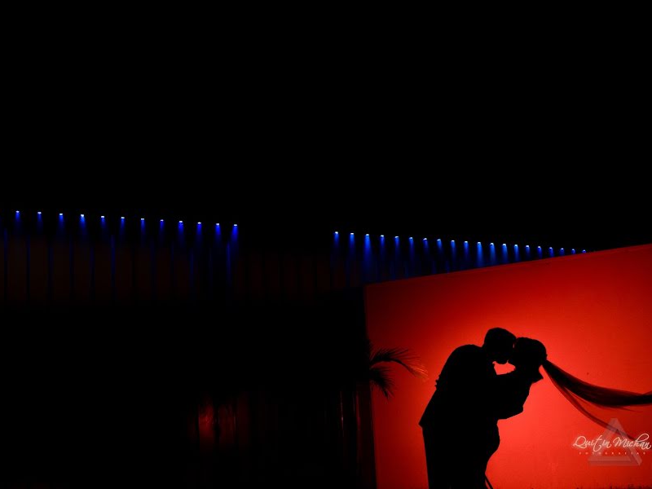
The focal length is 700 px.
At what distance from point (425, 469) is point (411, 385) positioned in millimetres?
1054

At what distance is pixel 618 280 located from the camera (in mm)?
7775

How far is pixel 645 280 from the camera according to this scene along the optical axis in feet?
25.0

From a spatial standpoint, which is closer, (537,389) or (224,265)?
(537,389)

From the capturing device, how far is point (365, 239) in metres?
11.3

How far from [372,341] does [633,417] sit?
134 inches

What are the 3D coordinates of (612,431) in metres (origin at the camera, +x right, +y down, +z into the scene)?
(3.13, 2.04, 7.67)

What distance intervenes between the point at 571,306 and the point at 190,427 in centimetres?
510

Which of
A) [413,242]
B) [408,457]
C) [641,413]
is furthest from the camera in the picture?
[413,242]

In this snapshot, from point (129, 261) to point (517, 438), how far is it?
553 centimetres

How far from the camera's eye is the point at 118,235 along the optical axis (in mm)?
9578

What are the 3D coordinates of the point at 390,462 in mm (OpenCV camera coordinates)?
(855, 2879, 9237)

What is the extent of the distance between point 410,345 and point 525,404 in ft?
5.33

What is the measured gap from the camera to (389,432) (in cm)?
928

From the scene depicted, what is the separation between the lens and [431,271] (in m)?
11.7

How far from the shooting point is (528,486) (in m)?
8.21

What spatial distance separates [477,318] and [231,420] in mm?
3673

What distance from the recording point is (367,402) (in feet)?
31.6

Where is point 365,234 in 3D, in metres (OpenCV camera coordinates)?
(0.64, -0.16, 11.25)

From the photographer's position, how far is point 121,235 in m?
9.59

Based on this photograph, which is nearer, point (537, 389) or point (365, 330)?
point (537, 389)

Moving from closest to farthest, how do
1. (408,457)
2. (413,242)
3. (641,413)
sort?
(641,413), (408,457), (413,242)

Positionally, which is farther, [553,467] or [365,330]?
[365,330]
